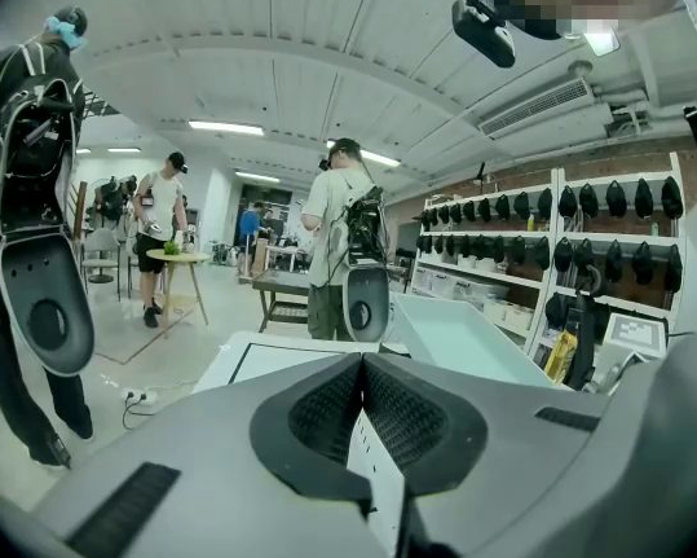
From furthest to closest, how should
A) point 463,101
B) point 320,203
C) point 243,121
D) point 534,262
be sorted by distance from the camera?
point 243,121 > point 463,101 > point 534,262 > point 320,203

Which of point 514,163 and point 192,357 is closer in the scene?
point 192,357

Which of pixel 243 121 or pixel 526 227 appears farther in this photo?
pixel 243 121

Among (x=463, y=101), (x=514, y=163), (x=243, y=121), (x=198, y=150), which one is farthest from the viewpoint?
(x=198, y=150)

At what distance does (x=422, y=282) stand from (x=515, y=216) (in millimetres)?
1724

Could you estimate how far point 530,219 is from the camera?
159.9 centimetres

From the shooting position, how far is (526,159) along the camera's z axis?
5.949 feet

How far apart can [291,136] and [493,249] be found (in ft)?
13.779

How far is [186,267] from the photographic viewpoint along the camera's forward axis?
4.002 metres

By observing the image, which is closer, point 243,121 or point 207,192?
point 243,121

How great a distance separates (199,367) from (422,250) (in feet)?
11.043

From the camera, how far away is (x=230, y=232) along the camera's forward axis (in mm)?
5597

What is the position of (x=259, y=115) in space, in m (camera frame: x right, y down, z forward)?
(-1.705, -2.959, 2.720)

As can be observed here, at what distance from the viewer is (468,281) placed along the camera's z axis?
211.9 centimetres

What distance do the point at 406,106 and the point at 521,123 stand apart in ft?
5.092

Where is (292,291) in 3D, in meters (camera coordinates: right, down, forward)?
(-0.481, 0.116, 1.670)

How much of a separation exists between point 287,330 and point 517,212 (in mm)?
2871

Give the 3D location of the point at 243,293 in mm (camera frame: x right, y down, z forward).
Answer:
(-1906, 285, 3359)

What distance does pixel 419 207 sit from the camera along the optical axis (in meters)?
4.416

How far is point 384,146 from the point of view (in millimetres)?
3358

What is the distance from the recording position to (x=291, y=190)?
5281mm

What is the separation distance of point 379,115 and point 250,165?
4302mm

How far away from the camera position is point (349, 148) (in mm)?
1134
